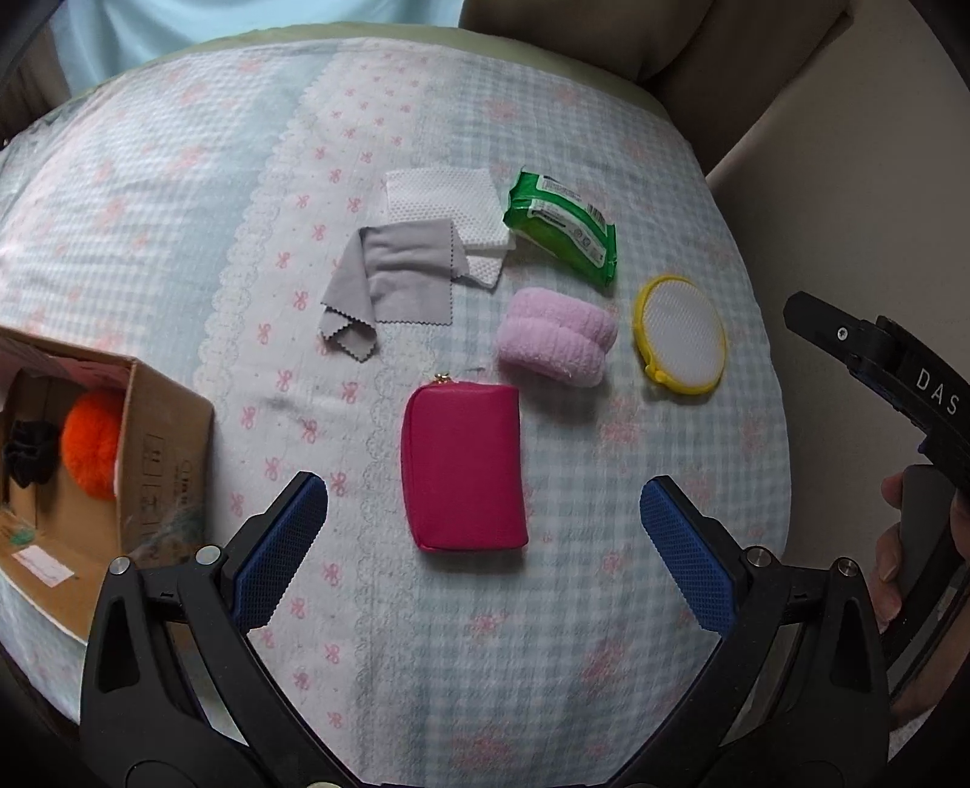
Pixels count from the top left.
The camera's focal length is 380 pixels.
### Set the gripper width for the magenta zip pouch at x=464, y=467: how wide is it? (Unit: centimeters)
About 6.9 centimeters, judging by the image.

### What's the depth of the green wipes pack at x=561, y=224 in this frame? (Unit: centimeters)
26.9 centimeters or so.

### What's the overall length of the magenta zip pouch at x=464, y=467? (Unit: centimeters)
About 9.7 centimeters.

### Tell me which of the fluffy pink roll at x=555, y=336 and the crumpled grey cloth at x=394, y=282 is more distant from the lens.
The crumpled grey cloth sits farther back.

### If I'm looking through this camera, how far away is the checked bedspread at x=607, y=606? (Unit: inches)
8.8 inches or so.

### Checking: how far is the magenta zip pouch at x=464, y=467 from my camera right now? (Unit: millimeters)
Maybe 200 millimeters.

